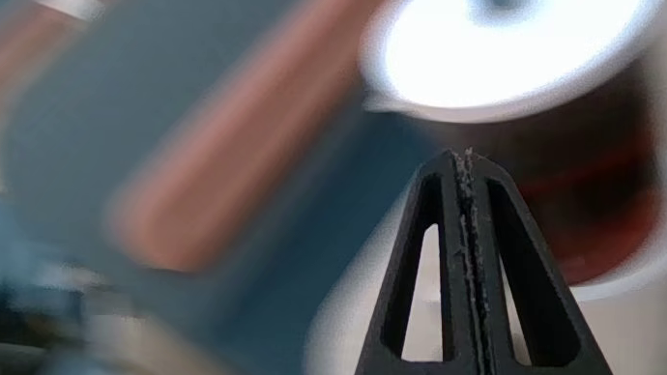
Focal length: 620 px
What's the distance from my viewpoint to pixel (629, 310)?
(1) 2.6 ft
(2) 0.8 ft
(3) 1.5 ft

(3)

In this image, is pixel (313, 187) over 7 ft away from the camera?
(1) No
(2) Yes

(1)

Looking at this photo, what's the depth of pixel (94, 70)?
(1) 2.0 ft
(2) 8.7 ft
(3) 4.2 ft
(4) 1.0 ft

(3)

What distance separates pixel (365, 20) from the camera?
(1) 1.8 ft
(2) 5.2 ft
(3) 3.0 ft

(2)

